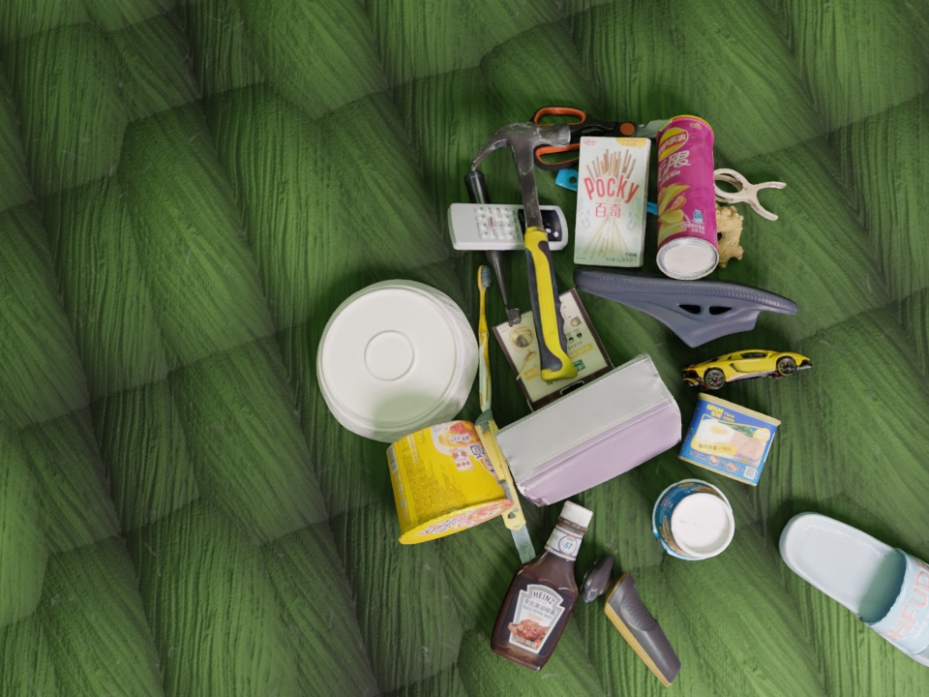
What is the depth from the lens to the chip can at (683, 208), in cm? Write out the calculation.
Edges: (687, 115), (687, 280)
True size across the line of sight ~ 19.5 cm
Size in the image = 280 - 115 = 165 px
Focal length ~ 890 px
Depth = focal length * true size / size in the image = 890 * 19.5 / 165 = 105.2 cm
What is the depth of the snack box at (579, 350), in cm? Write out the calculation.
Edges: (512, 369), (595, 328)
True size across the line of sight ~ 11.3 cm
Size in the image = sqrt((595 - 512)**2 + (369 - 328)**2) = 93 px
Depth = focal length * true size / size in the image = 890 * 11.3 / 93 = 108.1 cm
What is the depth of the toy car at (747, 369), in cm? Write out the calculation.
Edges: (684, 382), (809, 357)
True size across the line of sight ~ 15.2 cm
Size in the image = sqrt((809 - 684)**2 + (382 - 357)**2) = 127 px
Depth = focal length * true size / size in the image = 890 * 15.2 / 127 = 106.5 cm
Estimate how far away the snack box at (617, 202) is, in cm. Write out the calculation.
Edges: (615, 137), (607, 266)
True size across the line of sight ~ 15.9 cm
Size in the image = sqrt((615 - 607)**2 + (266 - 137)**2) = 129 px
Depth = focal length * true size / size in the image = 890 * 15.9 / 129 = 109.7 cm
